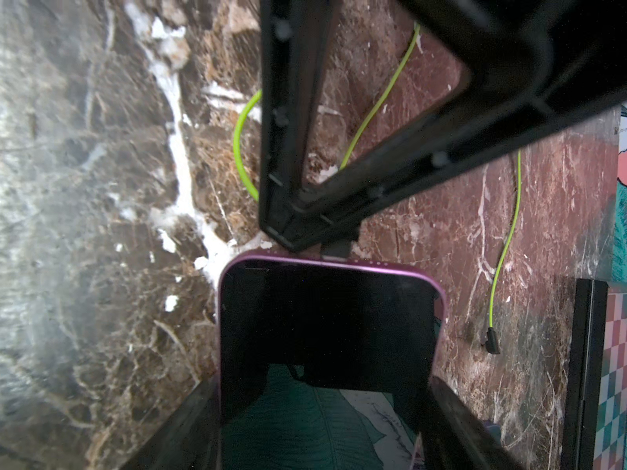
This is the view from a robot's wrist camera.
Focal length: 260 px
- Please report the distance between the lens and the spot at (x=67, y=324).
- about 9.7 cm
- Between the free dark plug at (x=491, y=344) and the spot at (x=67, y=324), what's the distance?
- about 27.6 cm
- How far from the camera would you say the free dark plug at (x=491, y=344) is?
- about 21.8 cm
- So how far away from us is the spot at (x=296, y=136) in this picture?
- about 6.2 cm
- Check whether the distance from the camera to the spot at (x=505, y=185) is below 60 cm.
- yes
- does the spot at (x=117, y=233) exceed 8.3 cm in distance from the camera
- yes
